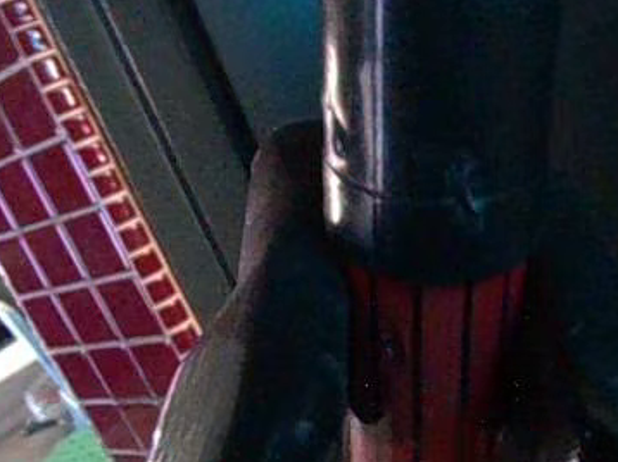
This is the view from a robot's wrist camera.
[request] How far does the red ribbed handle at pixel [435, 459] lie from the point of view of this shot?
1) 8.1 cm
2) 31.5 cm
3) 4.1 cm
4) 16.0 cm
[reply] 1
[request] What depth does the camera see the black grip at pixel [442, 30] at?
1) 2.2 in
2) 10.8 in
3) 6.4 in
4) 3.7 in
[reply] 1
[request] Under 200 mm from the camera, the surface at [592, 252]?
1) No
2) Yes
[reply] 2
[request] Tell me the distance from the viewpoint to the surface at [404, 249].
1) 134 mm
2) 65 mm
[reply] 2
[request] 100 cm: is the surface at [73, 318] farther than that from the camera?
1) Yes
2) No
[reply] 2
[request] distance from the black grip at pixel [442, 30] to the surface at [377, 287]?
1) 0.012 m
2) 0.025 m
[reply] 2
